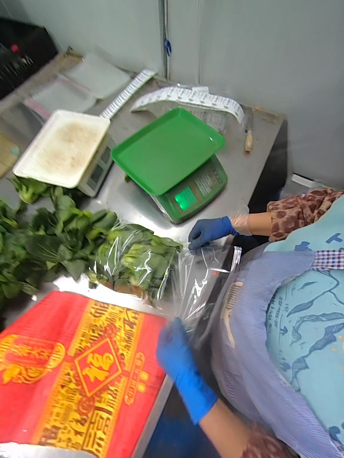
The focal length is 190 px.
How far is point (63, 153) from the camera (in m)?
0.582
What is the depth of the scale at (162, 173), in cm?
58.3
